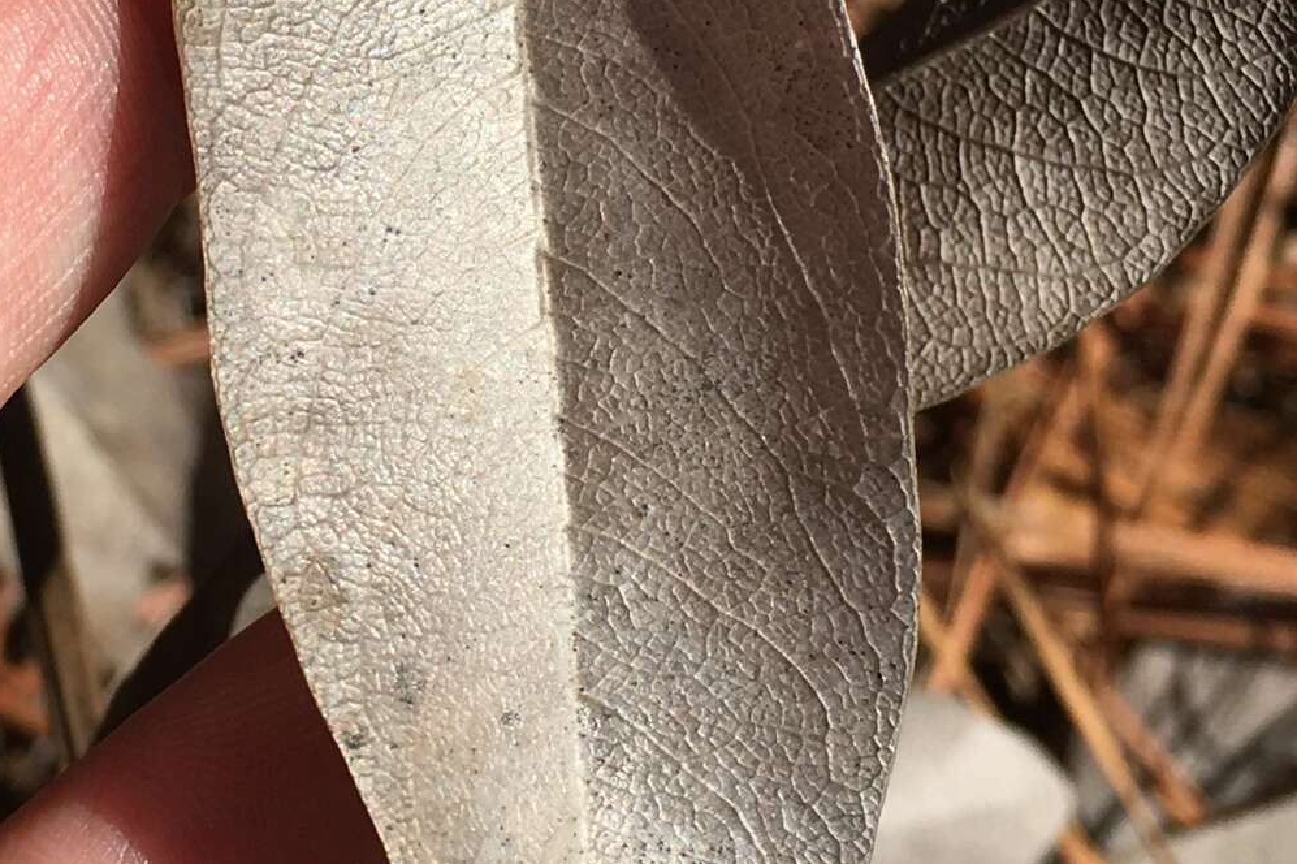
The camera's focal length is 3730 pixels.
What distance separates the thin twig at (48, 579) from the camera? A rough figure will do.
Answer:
17 cm.
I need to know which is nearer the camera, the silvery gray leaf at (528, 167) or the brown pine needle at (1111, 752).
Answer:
The silvery gray leaf.
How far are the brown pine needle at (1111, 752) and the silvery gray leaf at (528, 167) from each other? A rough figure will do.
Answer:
7 cm.
